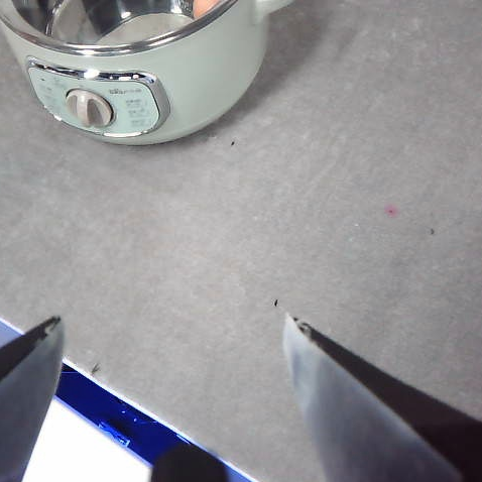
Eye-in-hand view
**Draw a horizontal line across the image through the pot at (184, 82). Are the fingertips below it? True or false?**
True

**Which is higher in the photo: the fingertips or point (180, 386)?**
The fingertips

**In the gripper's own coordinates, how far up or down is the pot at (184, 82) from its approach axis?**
5.9 cm up

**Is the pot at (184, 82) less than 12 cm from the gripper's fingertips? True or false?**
False

